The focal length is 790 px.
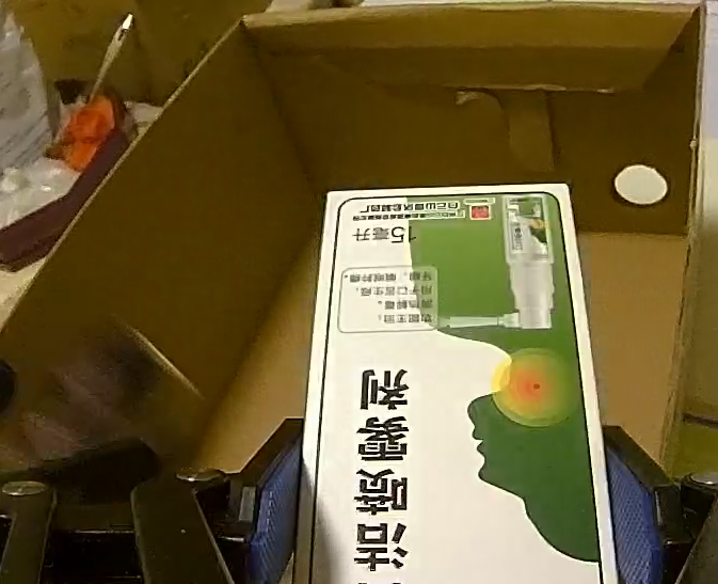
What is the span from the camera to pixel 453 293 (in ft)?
0.48

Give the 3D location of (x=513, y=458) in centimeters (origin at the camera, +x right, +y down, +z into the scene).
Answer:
(2.4, 2.7, 12.5)

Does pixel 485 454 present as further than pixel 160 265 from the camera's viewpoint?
No

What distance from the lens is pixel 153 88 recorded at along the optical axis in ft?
3.80

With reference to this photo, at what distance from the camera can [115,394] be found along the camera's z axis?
0.31m

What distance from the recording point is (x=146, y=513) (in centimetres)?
9.0

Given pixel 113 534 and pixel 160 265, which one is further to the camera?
pixel 160 265

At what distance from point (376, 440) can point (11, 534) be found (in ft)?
0.21

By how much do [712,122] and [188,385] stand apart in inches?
12.43

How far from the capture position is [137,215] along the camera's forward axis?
0.32m

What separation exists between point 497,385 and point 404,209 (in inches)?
1.72

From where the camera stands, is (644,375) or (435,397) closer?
(435,397)

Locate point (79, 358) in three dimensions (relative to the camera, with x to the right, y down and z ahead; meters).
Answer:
(-0.107, 0.026, 0.292)

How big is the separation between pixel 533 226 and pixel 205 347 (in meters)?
0.24

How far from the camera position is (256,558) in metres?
0.10

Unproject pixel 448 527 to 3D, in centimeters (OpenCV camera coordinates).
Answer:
(1.3, 3.7, 11.9)

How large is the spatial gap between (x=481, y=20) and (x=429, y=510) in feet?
0.79

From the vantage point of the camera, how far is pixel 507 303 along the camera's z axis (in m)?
0.14

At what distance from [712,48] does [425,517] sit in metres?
0.44

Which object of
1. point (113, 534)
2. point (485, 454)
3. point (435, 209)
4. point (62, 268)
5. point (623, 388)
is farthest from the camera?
point (623, 388)

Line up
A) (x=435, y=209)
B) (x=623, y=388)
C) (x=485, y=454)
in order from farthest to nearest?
(x=623, y=388) → (x=435, y=209) → (x=485, y=454)

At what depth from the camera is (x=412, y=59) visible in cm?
34.1

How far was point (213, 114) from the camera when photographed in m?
0.35
